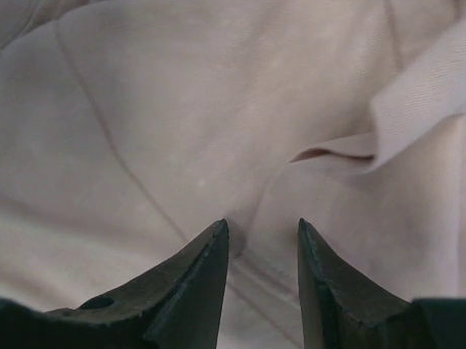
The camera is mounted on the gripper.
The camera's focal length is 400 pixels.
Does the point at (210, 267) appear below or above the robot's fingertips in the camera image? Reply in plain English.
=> In the camera image, the point at (210, 267) is below the robot's fingertips.
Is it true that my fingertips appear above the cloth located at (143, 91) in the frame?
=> No.
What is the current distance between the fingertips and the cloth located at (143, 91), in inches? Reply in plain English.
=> 2.8 in, roughly.
